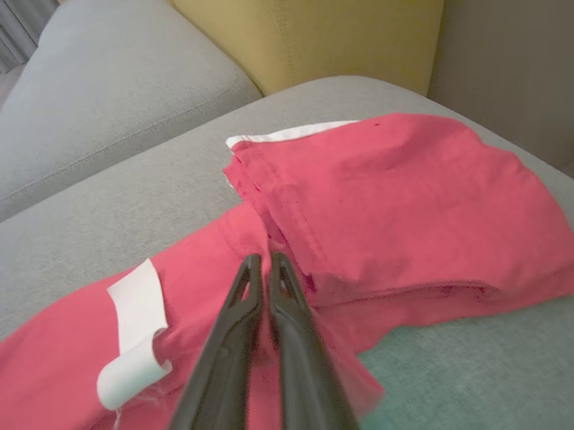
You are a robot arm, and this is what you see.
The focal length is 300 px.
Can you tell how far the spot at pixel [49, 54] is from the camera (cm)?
79.3 centimeters.
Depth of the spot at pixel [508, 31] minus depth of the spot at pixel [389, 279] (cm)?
30.0 centimeters.
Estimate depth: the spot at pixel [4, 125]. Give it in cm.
52.8 centimeters.
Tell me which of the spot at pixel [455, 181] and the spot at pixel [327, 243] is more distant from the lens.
The spot at pixel [455, 181].
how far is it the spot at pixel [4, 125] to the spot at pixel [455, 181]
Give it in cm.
75.2 centimeters.
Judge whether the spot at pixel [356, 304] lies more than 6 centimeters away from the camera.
Yes.
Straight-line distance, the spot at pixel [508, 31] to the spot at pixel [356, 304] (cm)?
50.8 centimeters.
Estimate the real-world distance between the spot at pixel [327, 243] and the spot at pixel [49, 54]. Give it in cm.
105.4 centimeters.
